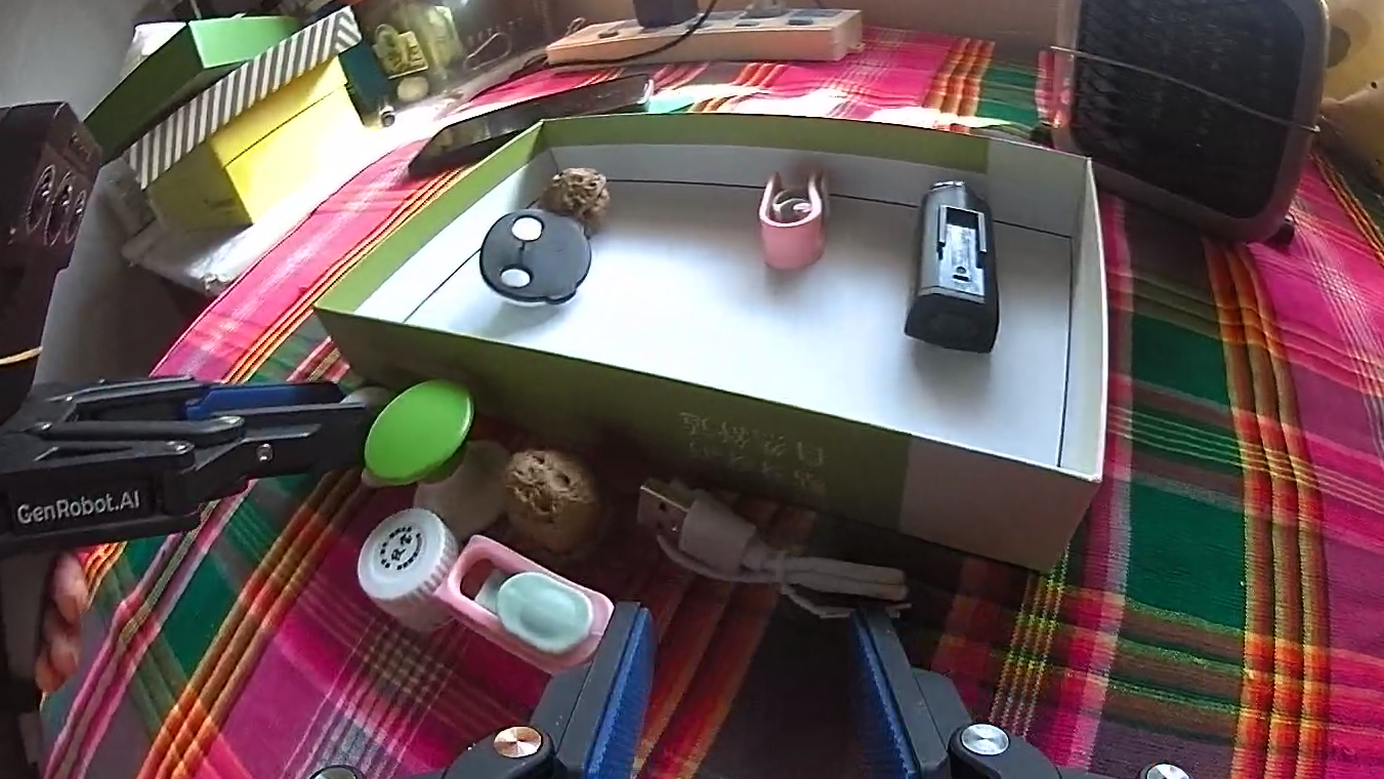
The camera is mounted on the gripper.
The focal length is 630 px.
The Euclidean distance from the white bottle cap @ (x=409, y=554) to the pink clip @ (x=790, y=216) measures six inches.
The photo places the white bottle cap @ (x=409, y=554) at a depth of five inches.
